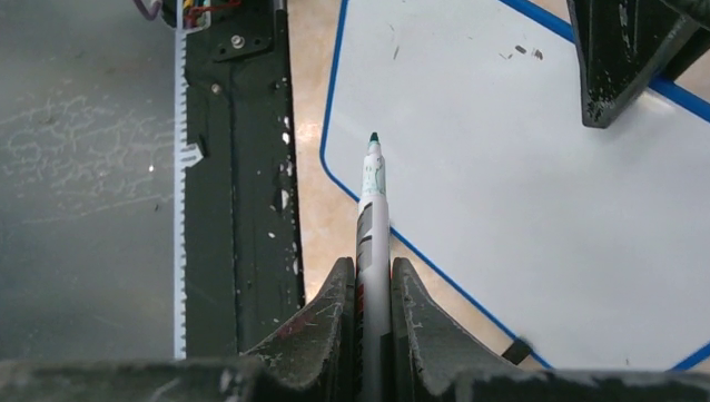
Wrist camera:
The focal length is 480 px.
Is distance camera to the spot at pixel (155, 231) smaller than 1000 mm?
Yes.
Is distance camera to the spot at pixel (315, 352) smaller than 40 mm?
No.
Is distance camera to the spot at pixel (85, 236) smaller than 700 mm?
Yes.
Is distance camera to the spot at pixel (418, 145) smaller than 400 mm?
Yes.
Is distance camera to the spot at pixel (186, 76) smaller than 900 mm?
Yes.
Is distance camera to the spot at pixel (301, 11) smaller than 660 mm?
Yes.
